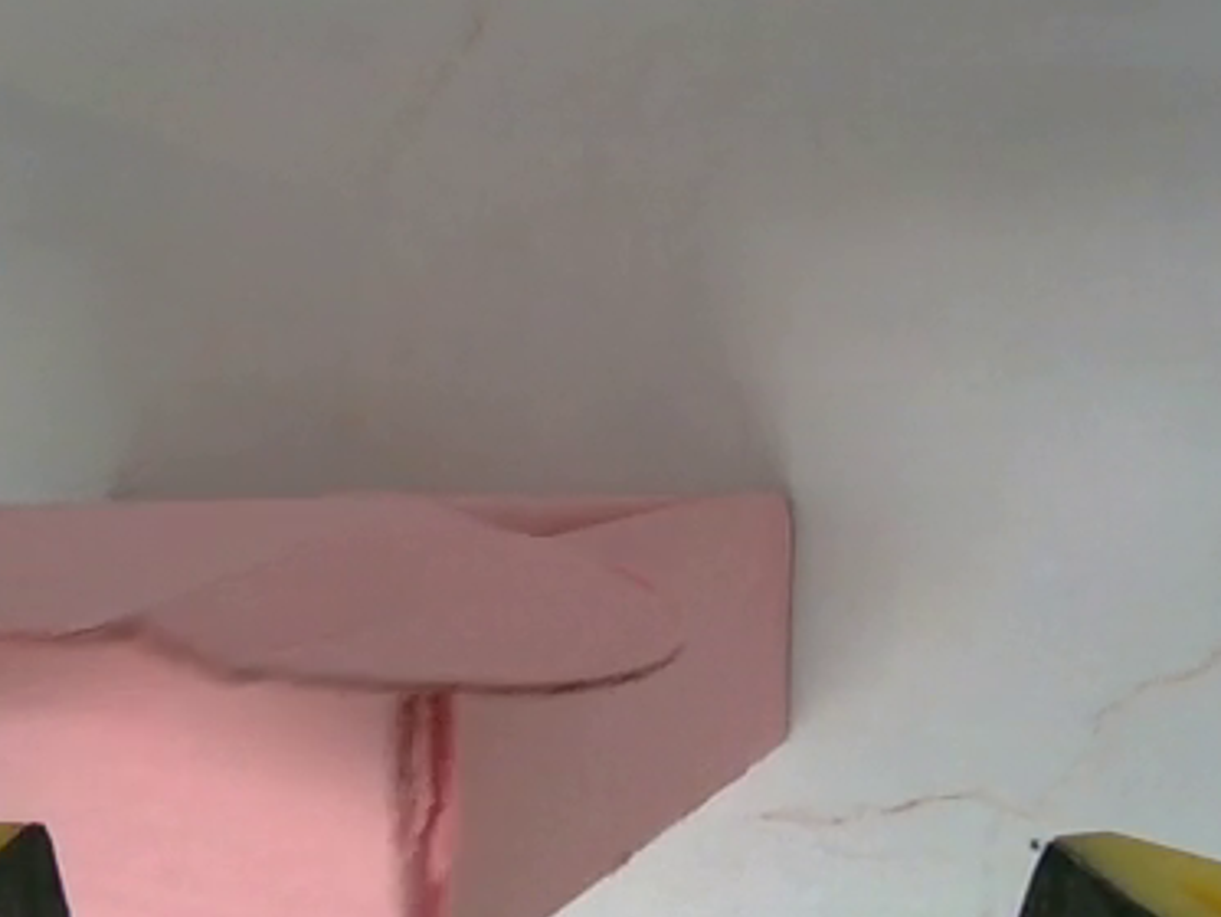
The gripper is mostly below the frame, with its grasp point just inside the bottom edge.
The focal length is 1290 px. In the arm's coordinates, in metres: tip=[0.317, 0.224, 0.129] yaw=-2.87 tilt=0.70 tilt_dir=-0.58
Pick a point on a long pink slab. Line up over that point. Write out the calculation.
Long pink slab: pixel (322, 741)
Where the gripper would land: (910, 683)
Error right in the picture ~ -0.030 m
Error up in the picture ~ 0.006 m, after correcting for the viewing angle (in raw pixels, the point is below the landing spot)
Picture right, in the arm's axes = (cos(yaw), sin(yaw)) = (cos(-2.87), sin(-2.87)) = (-0.963, -0.268)
Picture up, in the arm's axes = (-sin(yaw), cos(yaw)) = (0.268, -0.963)
Move = error right * picture right + error up * picture up = -0.030 * (-0.963, -0.268) + 0.006 * (0.268, -0.963) = (0.030, 0.002) m
Goal = tip + move = (0.317, 0.224) + (0.030, 0.002) = (0.347, 0.226) m
Distance to move = sqrt(0.030**2 + 0.002**2) = 0.030 m
Already lined up (within 0.02 m)? 0.030 >= 0.02, so no
